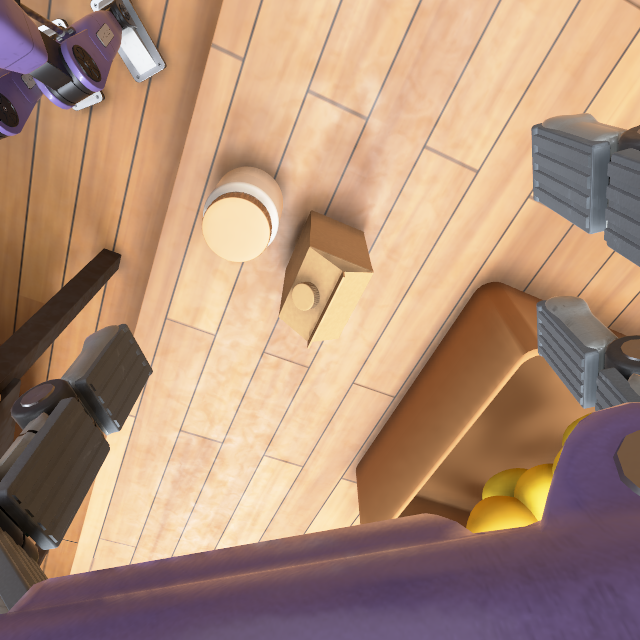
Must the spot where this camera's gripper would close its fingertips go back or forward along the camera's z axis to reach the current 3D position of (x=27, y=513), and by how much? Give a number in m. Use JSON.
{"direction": "back", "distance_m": 0.049}

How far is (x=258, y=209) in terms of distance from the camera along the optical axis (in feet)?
1.653

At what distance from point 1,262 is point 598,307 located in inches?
69.46

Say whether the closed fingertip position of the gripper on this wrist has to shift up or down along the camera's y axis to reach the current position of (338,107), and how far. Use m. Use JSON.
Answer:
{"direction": "up", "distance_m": 0.253}

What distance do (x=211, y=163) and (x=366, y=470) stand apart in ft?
1.868

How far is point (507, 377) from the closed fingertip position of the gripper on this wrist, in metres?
0.462

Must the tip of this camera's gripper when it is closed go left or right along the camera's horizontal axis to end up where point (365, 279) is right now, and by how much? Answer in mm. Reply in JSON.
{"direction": "right", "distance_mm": 50}

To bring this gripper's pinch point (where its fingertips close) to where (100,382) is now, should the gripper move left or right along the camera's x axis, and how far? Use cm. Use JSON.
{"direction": "left", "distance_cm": 6.4}

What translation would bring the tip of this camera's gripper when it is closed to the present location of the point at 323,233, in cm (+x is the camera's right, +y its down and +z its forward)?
(0.2, -10.0, 41.6)

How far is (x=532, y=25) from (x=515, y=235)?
0.250 metres

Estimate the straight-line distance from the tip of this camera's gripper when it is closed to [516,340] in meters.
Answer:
0.472

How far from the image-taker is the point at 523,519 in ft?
1.631

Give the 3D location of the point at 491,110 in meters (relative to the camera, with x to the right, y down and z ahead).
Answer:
(0.209, -0.256, 0.563)

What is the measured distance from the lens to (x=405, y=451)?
71.4cm

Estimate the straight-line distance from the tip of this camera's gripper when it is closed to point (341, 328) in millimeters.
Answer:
415

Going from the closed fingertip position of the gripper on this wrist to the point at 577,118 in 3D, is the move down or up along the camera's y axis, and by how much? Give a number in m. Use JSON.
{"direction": "up", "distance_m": 0.042}

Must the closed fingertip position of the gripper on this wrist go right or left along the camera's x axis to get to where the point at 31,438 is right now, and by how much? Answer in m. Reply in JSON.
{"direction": "left", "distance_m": 0.069}

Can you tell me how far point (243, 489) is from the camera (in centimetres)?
91.5

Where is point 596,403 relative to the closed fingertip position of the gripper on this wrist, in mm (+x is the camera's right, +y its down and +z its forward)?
(70, 28, -26)

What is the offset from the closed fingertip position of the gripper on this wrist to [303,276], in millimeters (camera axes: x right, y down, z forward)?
(-21, -44, 376)
